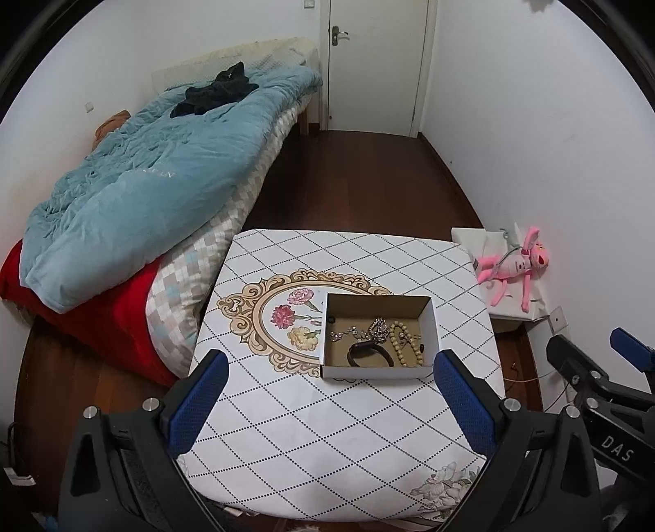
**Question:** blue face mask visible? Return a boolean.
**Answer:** False

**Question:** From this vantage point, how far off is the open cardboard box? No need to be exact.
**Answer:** I'd say 421 millimeters.

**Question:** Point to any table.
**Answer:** <327, 430>

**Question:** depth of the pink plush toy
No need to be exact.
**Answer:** 770 millimeters.

